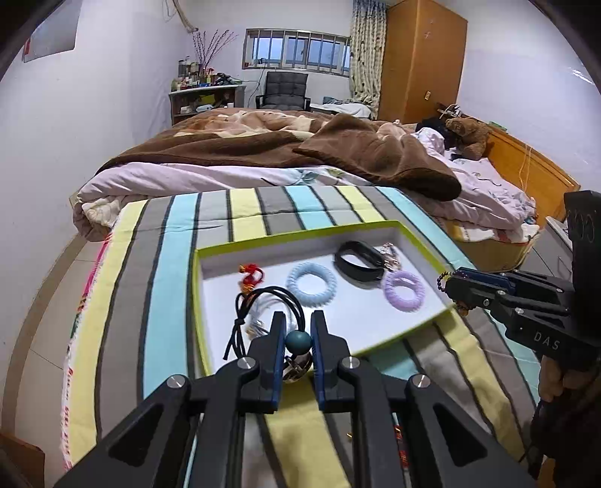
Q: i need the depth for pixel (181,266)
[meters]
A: around 0.254 m
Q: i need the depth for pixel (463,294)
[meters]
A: around 0.143 m
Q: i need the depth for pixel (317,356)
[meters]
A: around 0.086 m
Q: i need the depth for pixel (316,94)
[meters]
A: around 2.098 m
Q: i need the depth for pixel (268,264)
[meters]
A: around 0.268 m
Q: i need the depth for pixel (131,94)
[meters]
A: around 1.065 m
